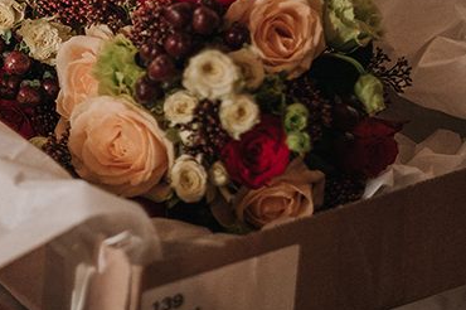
| the small white flower near (x=44, y=38) aperture needed | 24 millimeters. |
| the floral bouquet near (x=135, y=5) camera range | 869 millimeters. |
| sensor-to-small white flower near (x=44, y=38) distance | 877 millimeters. |
